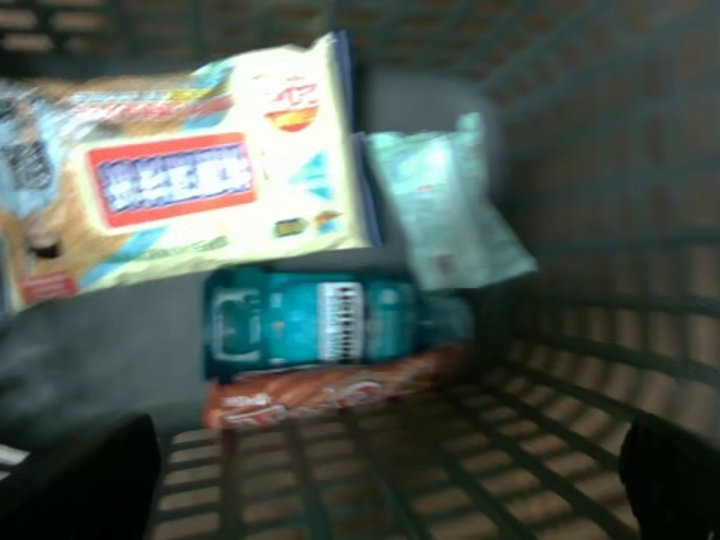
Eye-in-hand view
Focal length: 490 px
If this photo were rotated 90 degrees clockwise, would the teal pack located at (290, 321) be below or above the packet located at (170, 174)?
Answer: below
Which of the gripper's sides, right or left, faces away from the packet located at (170, 174) from the wrist camera's view?
Answer: right
